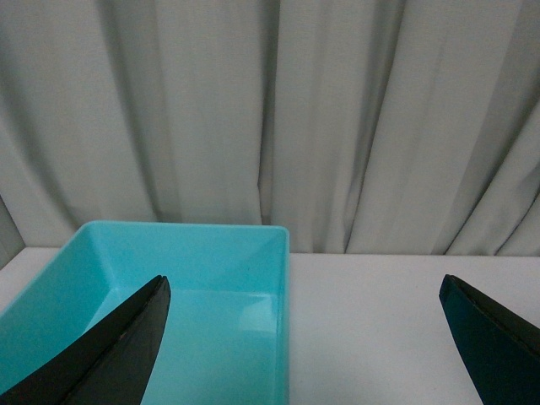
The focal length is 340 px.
Q: Tell me how much farther the gripper must advance to line up with the teal bin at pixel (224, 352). Reply in plain English.
A: The teal bin: 0.16 meters.
Q: how far up or down should you move the gripper, in its own frame, to line up on the teal bin? Reply in plain English.
A: 0.25 meters down relative to the gripper axis.
Q: Is the teal bin sitting left or right of the fingertips? Reply in plain English.
A: Left, no doubt.
